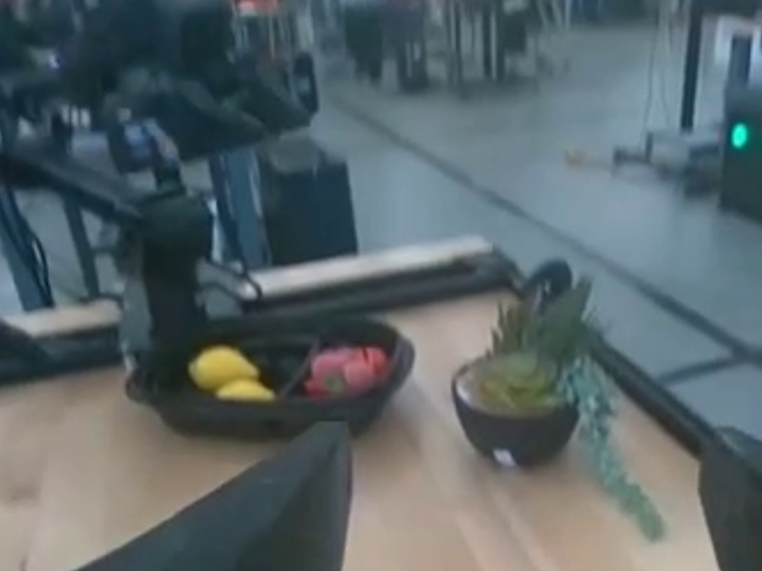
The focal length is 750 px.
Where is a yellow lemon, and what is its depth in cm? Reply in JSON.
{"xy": [222, 367], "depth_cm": 66.1}
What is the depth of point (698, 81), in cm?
434.5
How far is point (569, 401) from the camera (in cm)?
53.6
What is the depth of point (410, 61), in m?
4.976
